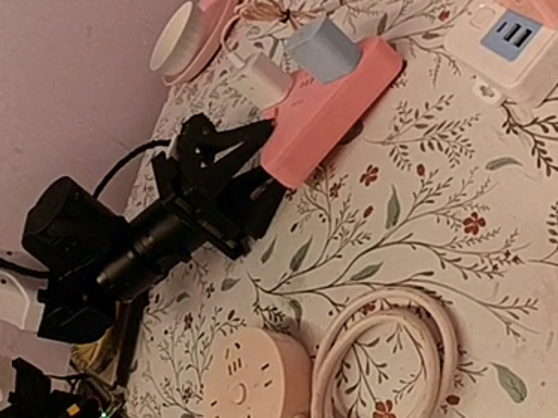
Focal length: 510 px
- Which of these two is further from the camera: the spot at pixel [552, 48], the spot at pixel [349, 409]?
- the spot at pixel [349, 409]
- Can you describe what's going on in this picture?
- A black robot arm reaches over a table covered with a pale floral cloth, its gripper at the end of a long pink power strip with plugs in it. A round pink power strip and a coiled cable lie at the bottom, and a white device with a blue panel is at the top right. A plain pinkish wall is on the left.
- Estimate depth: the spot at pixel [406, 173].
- 33.3 centimetres
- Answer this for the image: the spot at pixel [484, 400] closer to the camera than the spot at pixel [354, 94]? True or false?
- true
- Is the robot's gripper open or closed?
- Its jaws are partly open, around the end of the pink block-like object.
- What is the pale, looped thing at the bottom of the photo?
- A coiled cable
